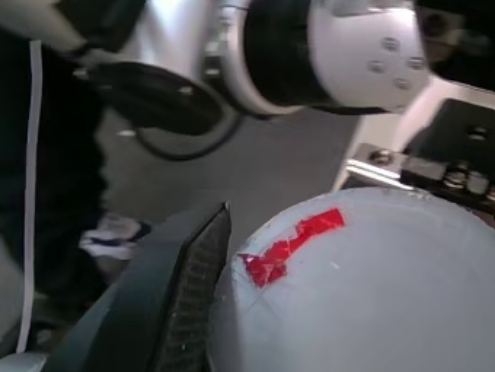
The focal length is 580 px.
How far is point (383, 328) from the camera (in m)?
0.076
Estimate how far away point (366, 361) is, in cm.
7.3
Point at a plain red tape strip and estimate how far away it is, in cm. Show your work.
Position in the image: (267, 267)
Edge pixels: (248, 273), (343, 220)
Size in the image = sqrt((343 - 248)^2 + (273 - 220)^2) = 109 px
Physical size: about 1.7 cm
Depth = focal length * physical size / size in the image = 580 * 1.7 / 109 = 9.0 cm
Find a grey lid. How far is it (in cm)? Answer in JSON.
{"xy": [380, 352], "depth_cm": 7.4}
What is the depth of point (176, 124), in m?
0.284
